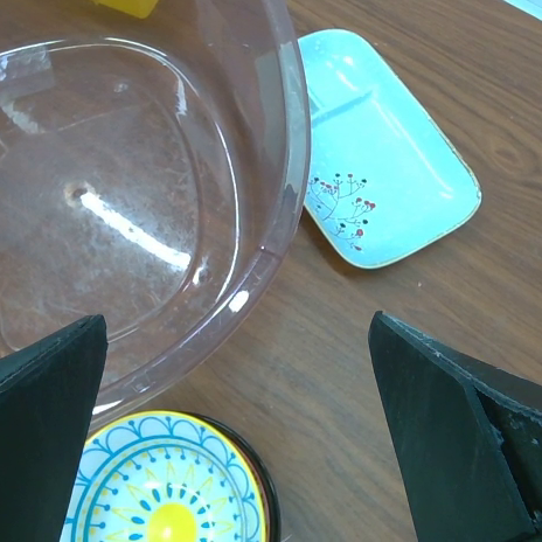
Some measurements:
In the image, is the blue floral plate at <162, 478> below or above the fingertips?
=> The blue floral plate at <162, 478> appears below the fingertips in the image.
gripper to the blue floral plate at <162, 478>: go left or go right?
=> Left, I think.
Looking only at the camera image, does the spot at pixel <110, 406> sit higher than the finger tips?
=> No.
